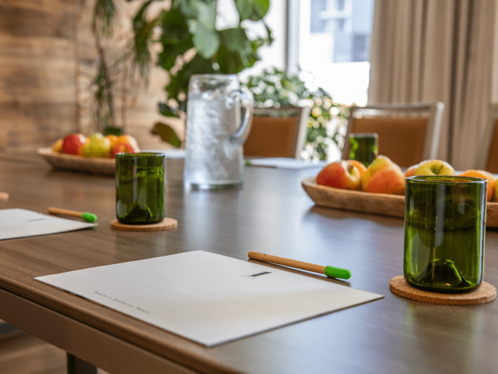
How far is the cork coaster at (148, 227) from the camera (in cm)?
81.2
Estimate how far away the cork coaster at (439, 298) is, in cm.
48.8
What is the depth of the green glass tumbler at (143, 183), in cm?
81.9
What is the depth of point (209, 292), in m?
0.492
